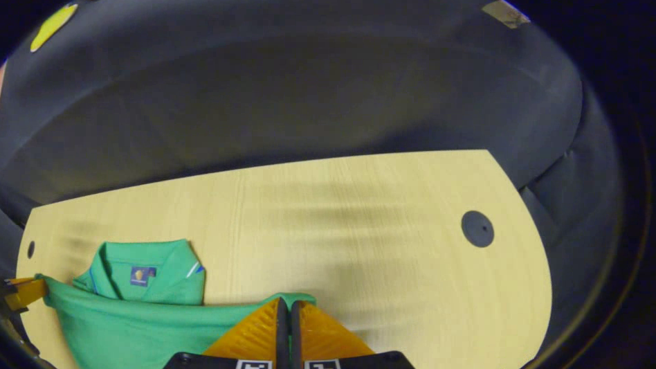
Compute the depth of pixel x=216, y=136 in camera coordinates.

23.2 cm

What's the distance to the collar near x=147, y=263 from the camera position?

17.4 cm

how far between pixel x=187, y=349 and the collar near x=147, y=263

12.3 cm

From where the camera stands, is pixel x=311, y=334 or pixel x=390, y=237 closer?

pixel x=311, y=334

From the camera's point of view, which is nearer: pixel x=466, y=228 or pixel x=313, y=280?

pixel x=313, y=280

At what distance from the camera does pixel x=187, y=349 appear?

11.5 cm

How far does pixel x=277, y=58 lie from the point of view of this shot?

17.0 cm

